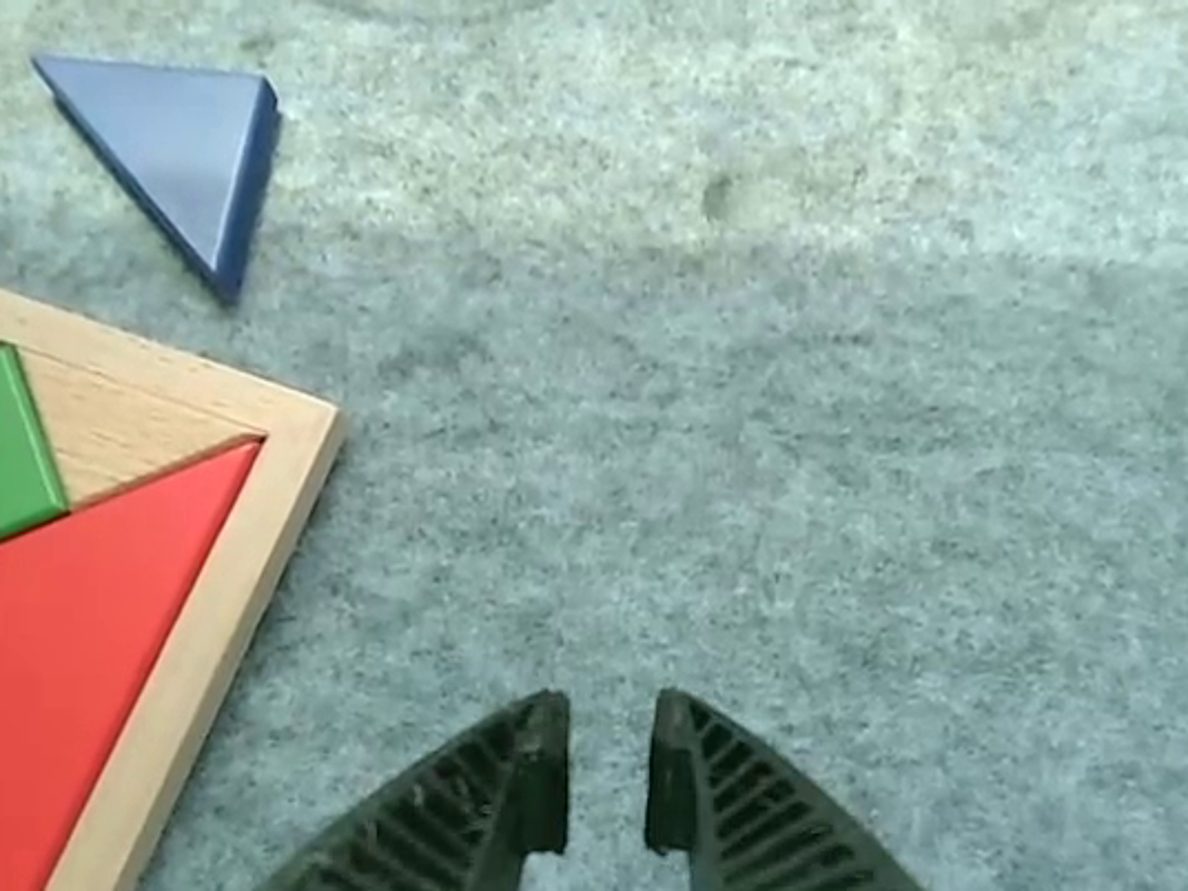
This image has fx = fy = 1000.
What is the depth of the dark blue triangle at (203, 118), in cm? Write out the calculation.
True span ≈ 3.3 cm
Endpoints: (124, 187), (254, 76)
Span in the image = sqrt((254 - 124)^2 + (187 - 76)^2) = 171 px
Distance = focal length * true span / span in the image = 1000 * 3.3 / 171 = 19.3 cm
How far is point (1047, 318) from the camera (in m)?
0.20
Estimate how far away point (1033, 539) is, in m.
0.18
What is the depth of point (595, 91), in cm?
21.0
